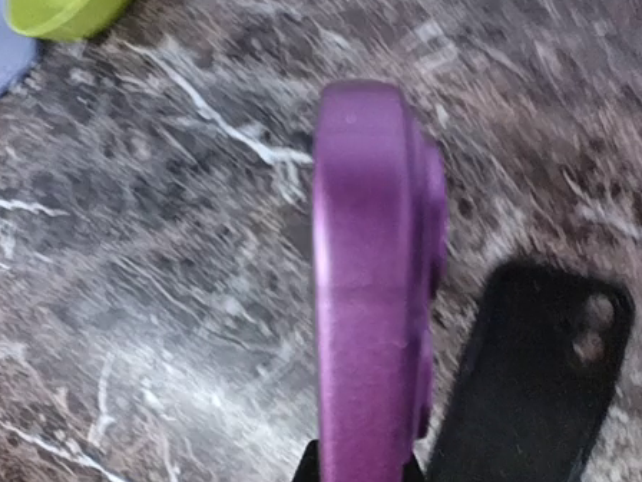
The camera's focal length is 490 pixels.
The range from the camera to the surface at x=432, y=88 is 23.9 centimeters.
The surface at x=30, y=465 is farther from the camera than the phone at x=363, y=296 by 25.2 centimeters.
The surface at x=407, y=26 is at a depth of 24.5 centimeters.
